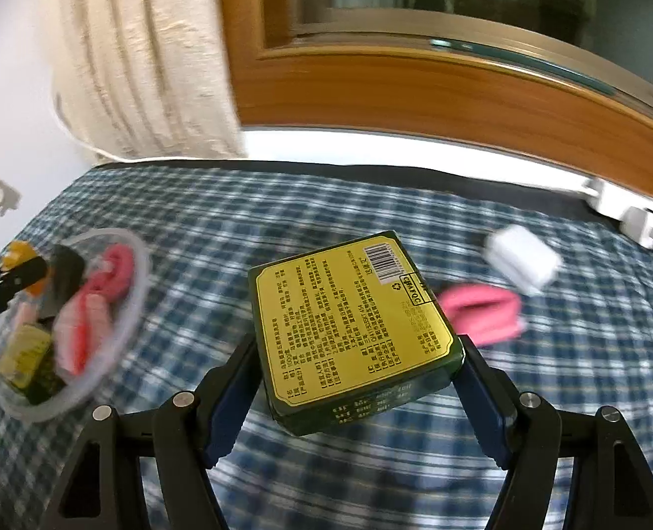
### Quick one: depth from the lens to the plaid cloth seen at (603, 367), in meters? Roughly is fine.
around 0.15 m

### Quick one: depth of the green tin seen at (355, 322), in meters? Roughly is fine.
around 0.10 m

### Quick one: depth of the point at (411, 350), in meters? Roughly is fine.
around 0.09 m

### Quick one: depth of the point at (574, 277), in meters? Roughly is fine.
around 0.23 m

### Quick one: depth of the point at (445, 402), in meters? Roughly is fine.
around 0.16 m

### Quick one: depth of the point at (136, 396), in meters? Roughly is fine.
around 0.17 m

